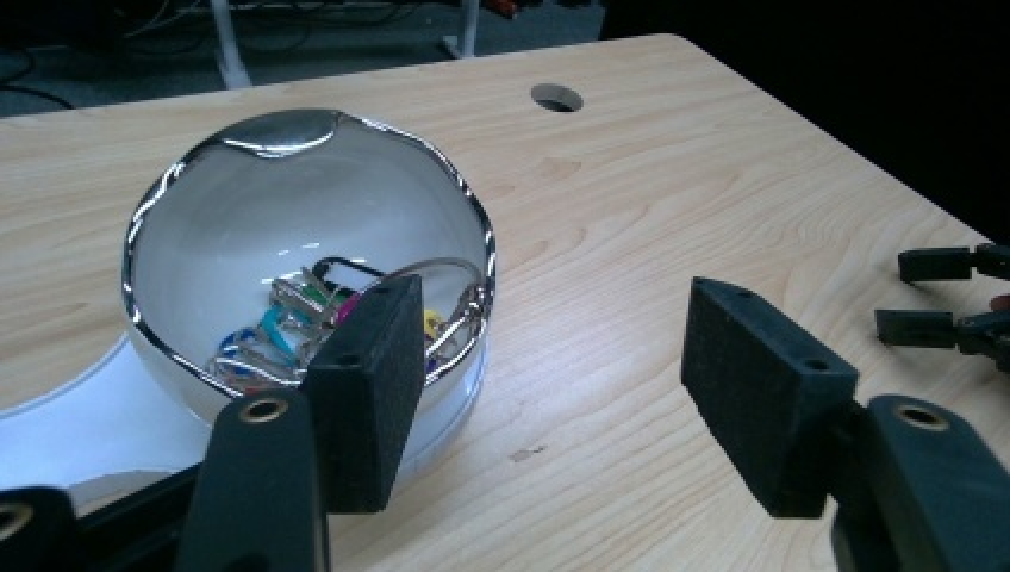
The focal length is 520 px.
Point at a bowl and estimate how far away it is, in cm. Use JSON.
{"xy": [313, 201], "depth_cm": 24.0}
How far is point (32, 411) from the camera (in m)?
0.21
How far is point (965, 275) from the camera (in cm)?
36.0
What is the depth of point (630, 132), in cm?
45.3
